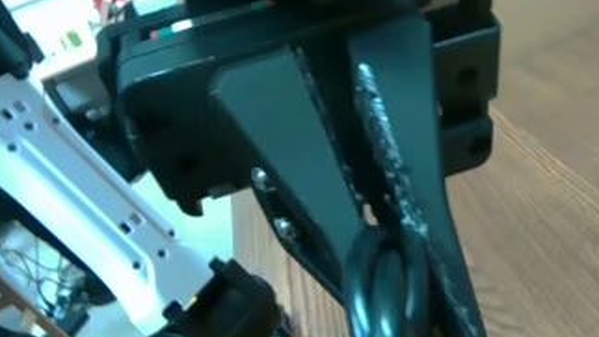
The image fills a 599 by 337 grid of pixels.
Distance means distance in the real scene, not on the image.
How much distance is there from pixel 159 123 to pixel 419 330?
0.085 m

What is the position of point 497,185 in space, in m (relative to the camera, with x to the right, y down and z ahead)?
(0.246, 0.021, 0.719)

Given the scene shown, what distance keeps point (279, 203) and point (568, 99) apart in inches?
30.87

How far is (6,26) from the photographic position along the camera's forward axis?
1.447 ft

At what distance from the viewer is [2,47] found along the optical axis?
0.437 m

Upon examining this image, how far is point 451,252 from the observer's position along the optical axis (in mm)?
114

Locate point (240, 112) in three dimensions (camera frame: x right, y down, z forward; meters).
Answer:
(-0.012, -0.012, 0.134)

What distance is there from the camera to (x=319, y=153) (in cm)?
12.8

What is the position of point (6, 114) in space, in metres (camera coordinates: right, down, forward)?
(-0.190, -0.035, 0.433)

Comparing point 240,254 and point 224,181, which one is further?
point 240,254

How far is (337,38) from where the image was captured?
0.143m

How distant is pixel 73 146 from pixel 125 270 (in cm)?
9.3

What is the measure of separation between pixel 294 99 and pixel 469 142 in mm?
68

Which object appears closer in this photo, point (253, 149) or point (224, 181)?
point (253, 149)

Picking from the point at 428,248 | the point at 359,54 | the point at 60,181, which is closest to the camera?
the point at 428,248

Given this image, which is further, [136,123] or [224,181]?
[224,181]

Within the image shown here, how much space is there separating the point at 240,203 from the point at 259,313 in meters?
0.520

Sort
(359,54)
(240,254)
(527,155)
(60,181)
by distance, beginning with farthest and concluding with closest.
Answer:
(240,254)
(527,155)
(60,181)
(359,54)

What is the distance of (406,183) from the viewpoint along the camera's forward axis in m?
0.121

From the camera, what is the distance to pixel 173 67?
14.3 cm

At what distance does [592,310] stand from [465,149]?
0.395 m

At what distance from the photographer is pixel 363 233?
0.361 feet

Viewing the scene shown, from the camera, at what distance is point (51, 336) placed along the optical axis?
2.445m
